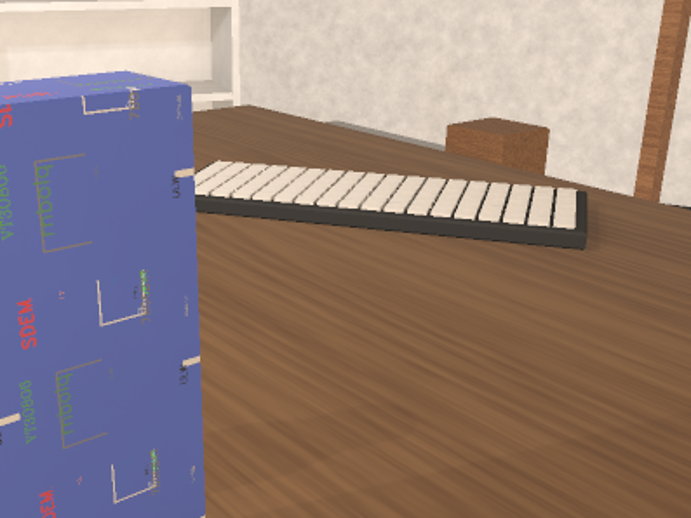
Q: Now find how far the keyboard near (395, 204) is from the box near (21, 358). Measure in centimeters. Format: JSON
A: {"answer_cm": 52.3}
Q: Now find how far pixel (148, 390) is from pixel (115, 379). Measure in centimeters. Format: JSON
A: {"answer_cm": 1.3}
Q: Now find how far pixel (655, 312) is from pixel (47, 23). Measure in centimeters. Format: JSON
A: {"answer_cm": 148.4}
